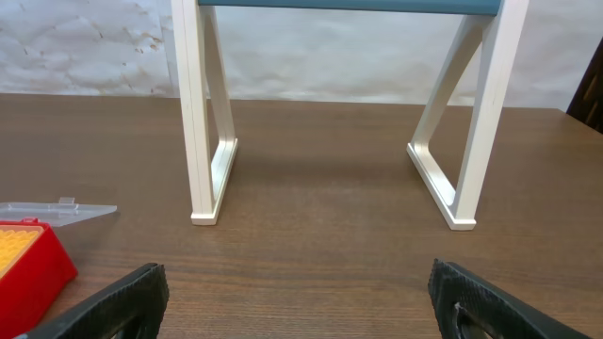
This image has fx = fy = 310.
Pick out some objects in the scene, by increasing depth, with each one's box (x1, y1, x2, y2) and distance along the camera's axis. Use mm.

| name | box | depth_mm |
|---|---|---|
| red plastic box | [0, 219, 77, 339] | 236 |
| white wooden stand | [407, 0, 529, 231] | 265 |
| white wooden stand | [171, 0, 237, 225] | 274 |

